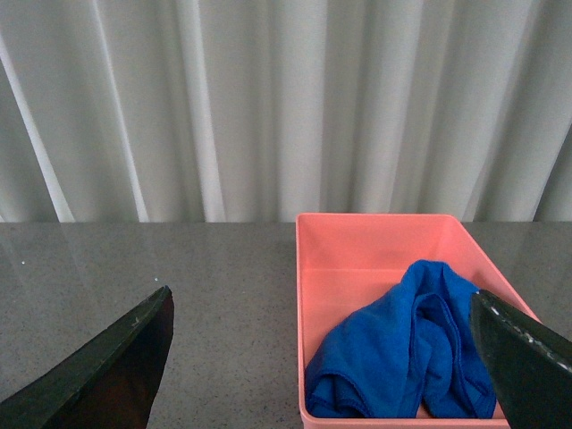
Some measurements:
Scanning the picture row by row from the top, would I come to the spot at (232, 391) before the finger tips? No.
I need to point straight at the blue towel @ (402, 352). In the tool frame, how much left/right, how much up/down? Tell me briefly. It's 0.111 metres right and 0.233 metres down.
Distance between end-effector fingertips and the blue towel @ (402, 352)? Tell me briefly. Distance from the fingertips to the blue towel @ (402, 352): 0.310 metres.
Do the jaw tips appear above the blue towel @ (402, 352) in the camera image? Yes.
